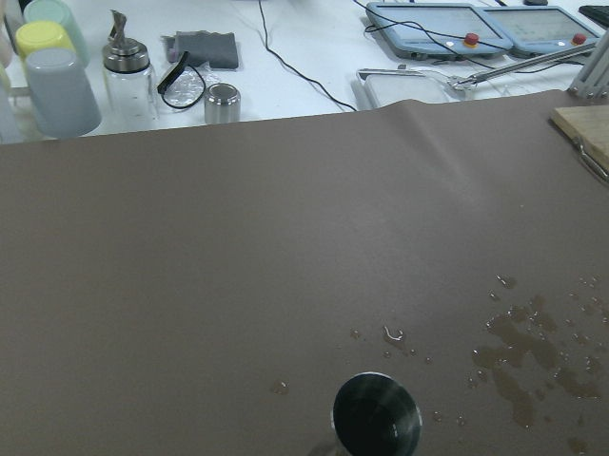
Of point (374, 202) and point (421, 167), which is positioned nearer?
point (374, 202)

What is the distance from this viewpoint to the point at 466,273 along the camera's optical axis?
445 mm

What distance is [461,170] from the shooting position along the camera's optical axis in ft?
1.817

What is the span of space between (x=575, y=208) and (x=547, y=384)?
0.256 m

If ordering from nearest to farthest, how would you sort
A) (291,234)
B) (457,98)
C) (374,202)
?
(291,234)
(374,202)
(457,98)

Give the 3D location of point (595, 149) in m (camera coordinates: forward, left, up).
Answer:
(0.606, -0.399, 0.112)

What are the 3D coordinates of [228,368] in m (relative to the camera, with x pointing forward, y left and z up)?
(0.347, 0.060, -0.108)

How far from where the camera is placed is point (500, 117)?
0.650m

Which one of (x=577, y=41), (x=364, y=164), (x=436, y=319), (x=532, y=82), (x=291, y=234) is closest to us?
(x=436, y=319)

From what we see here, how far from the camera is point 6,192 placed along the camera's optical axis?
43.0 cm

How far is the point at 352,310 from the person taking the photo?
0.397 metres

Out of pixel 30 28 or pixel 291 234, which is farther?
pixel 30 28

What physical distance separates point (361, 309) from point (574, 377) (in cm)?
19.3

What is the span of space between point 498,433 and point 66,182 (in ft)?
1.493

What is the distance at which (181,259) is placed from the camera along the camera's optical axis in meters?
0.407

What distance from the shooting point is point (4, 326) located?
1.126ft

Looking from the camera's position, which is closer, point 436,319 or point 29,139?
point 436,319

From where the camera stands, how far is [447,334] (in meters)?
0.395

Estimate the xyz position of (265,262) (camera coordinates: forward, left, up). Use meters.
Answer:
(0.418, 0.037, -0.030)

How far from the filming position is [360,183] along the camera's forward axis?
0.510m

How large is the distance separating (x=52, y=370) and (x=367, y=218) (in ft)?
1.041

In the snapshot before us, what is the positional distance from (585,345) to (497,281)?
94mm

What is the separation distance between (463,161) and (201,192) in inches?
13.06
